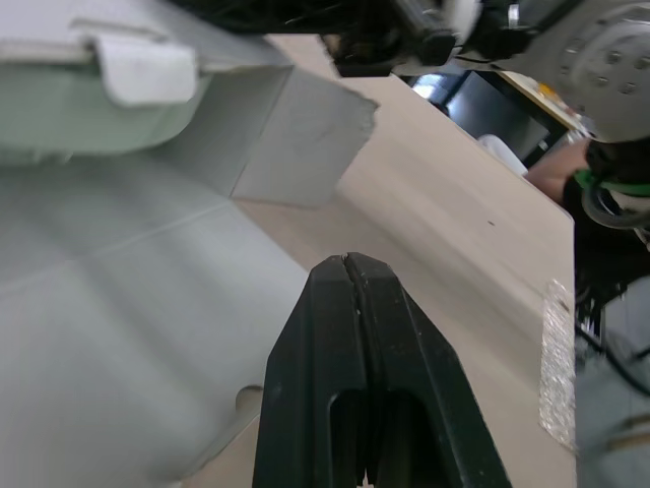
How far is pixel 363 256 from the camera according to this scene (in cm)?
9.0

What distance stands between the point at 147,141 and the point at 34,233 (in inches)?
2.14

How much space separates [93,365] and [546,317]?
31.1 centimetres

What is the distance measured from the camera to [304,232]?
0.766ft

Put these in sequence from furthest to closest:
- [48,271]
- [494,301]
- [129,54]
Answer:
[494,301] → [48,271] → [129,54]

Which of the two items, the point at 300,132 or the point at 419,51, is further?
the point at 300,132

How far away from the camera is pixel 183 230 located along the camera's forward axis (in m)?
0.187

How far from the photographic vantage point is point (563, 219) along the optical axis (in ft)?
1.797

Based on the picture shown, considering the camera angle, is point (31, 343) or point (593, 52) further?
point (593, 52)

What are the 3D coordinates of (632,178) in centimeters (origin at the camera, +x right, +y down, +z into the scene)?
(18.0, -3.9, 23.2)

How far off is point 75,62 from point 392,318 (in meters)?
0.099

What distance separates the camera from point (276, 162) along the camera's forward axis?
218 millimetres

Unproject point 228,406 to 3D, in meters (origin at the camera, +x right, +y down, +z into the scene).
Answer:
(-0.033, 0.055, 0.137)

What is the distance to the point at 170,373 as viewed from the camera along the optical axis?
0.443 ft

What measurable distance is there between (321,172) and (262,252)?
0.216ft

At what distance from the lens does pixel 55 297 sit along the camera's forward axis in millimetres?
135

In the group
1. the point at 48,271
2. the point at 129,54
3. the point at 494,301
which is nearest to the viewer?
the point at 129,54

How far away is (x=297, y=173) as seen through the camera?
23.1 cm

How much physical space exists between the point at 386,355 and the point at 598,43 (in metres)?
0.208

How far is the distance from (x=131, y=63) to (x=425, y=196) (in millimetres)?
293

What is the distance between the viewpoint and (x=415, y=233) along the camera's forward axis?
1.002 feet

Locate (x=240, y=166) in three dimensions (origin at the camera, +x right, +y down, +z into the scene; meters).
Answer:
(-0.045, -0.041, 0.211)

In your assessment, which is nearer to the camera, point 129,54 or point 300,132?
point 129,54
